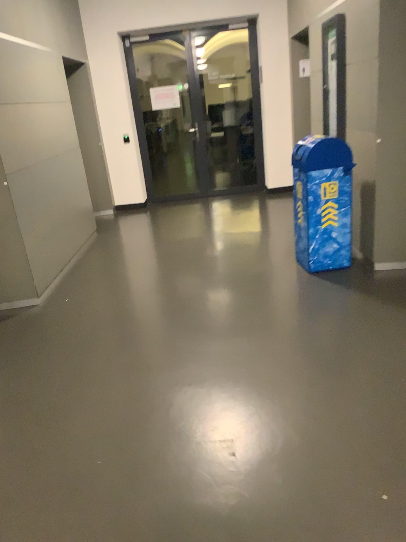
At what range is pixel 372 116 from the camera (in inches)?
128

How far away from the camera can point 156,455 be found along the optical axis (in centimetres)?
198

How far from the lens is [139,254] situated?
464cm

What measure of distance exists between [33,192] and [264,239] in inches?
88.6

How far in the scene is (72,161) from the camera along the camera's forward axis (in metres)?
4.90

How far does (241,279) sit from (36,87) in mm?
2549

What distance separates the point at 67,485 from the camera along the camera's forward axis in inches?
74.6

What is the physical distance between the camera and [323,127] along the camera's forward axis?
470cm

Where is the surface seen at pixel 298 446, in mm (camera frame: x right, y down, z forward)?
(414, 781, 1926)

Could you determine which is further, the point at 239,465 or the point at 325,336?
the point at 325,336

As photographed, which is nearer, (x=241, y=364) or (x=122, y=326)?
(x=241, y=364)

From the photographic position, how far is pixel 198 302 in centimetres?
340

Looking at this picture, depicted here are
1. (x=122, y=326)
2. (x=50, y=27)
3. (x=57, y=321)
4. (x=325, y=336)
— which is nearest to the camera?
(x=325, y=336)

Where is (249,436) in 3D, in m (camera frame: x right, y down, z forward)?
(0.21, 0.77, 2.02)

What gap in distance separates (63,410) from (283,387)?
1.16 m

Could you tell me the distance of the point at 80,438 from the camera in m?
2.15

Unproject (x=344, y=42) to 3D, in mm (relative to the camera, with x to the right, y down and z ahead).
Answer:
(1198, -1868, 3758)

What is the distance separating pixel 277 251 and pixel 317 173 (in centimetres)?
101

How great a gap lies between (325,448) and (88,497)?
3.28 feet

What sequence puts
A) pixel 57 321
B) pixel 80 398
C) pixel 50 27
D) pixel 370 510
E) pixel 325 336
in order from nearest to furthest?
1. pixel 370 510
2. pixel 80 398
3. pixel 325 336
4. pixel 57 321
5. pixel 50 27

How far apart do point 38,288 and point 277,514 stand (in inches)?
109

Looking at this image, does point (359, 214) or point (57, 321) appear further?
point (359, 214)

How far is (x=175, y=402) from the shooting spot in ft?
7.59
